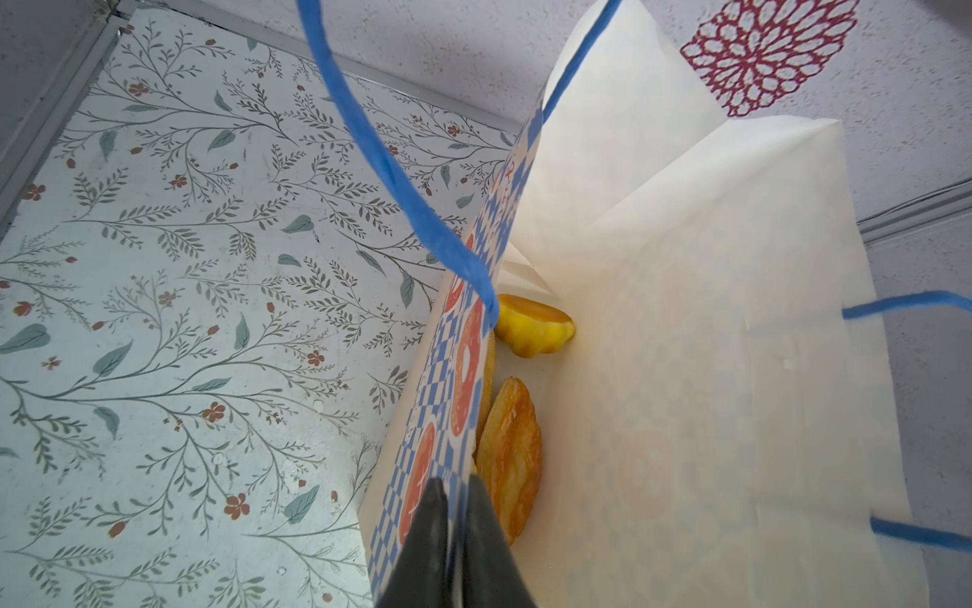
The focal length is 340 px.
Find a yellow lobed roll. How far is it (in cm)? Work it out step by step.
Location: (533, 327)
Opposite edges: (523, 357), (540, 303)
Size in pixels = sqrt((540 - 523)^2 + (357 - 303)^2) = 57 px
Actual size ≈ 5.5 cm
Distance = focal length * actual size / size in pixels = 340 * 5.5 / 57 = 32.8 cm
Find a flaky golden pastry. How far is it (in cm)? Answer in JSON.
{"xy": [510, 452], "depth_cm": 29.7}
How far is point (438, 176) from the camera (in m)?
0.43
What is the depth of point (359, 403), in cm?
33.1
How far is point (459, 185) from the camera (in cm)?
43.4
